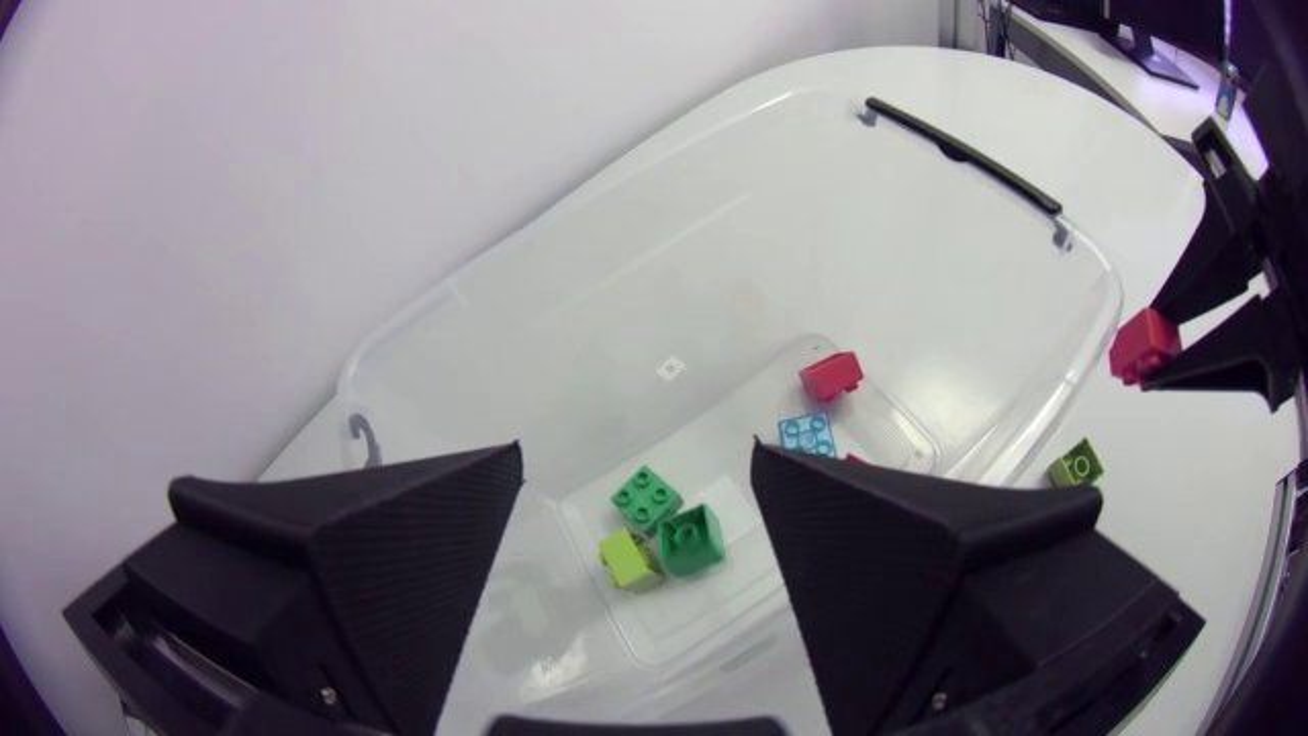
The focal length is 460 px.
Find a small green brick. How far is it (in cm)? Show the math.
Position in the image: (646, 499)
Edges: (627, 518), (665, 483)
Span in the image = √((665 − 627)² + (518 − 483)²) = 52 px
True span ≈ 3.1 cm
Distance from the camera = focal length × true span ÷ span in the image = 460 × 3.1 ÷ 52 = 27.4 cm
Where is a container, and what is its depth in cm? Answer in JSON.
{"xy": [783, 238], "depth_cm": 25.2}
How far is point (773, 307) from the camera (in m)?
0.284
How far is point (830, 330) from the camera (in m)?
0.322
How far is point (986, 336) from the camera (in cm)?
27.6
